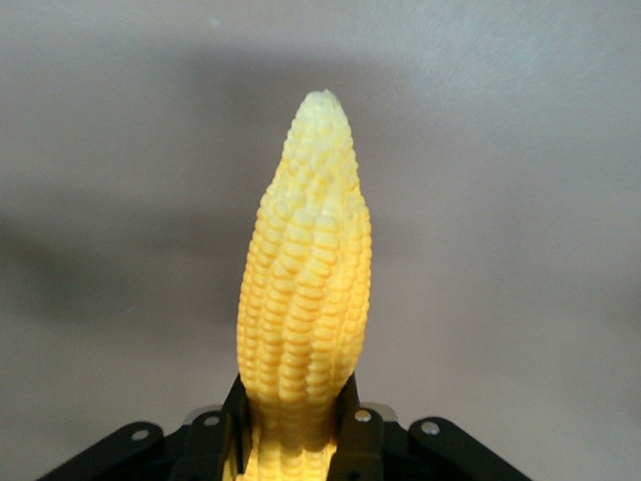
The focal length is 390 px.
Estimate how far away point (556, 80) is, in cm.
22.0
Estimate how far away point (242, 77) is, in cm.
24.1
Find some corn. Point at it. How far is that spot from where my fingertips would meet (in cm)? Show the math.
Where the fingertips would meet: at (297, 383), depth ~ 16.4 cm
Corn: at (303, 305), depth ~ 11.5 cm
Ahead = object depth - fingertip depth = 11.5 - 16.4 = -4.9 cm
Right of the fingertips ~ 0.5 cm
Down from the fingertips ~ -4.1 cm
Straight-line distance = sqrt(ahead**2 + right**2 + down**2) = sqrt((-4.9)**2 + 0.5**2 + (-4.1)**2) = 6.4 cm
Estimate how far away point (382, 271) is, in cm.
28.9
